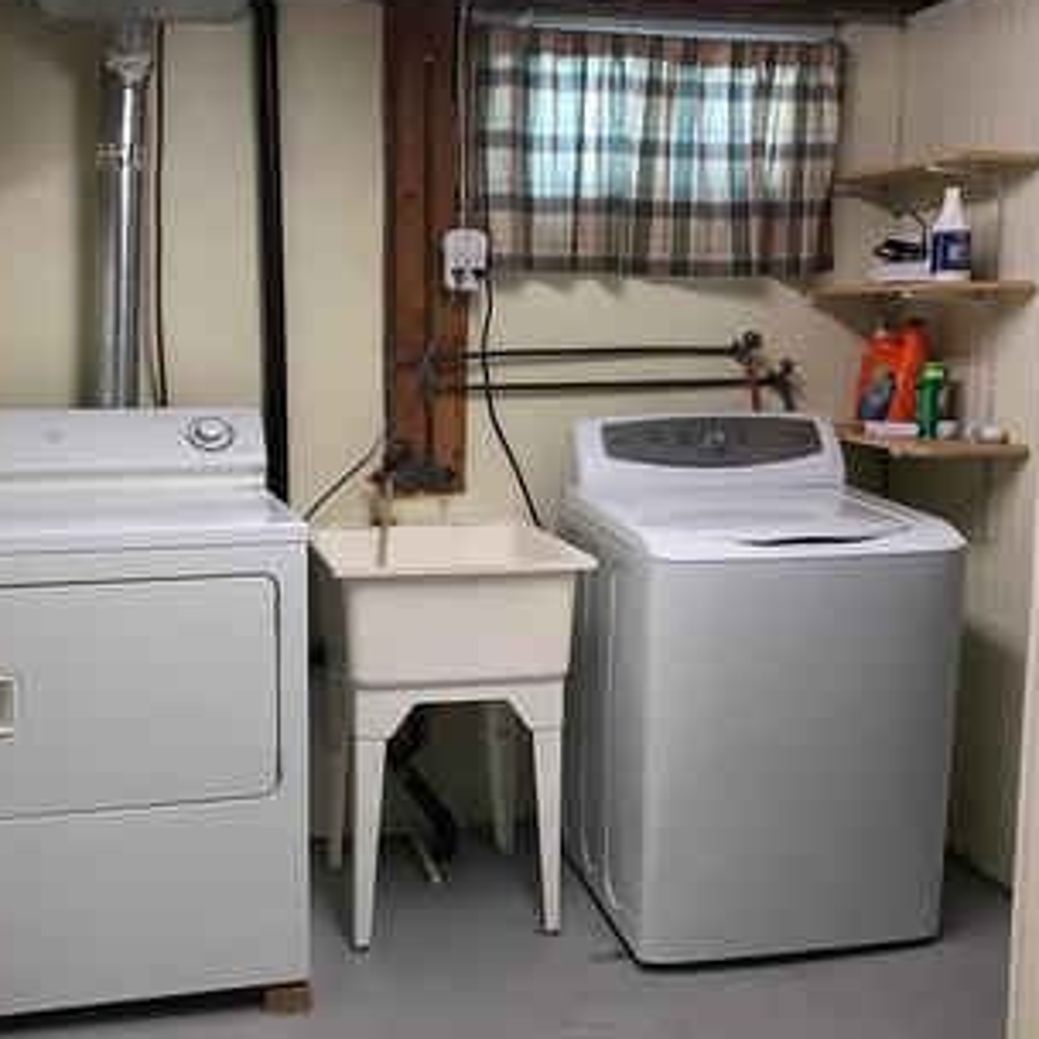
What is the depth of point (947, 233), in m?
3.080
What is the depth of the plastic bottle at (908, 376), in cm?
330.3
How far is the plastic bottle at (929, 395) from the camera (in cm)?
324.8
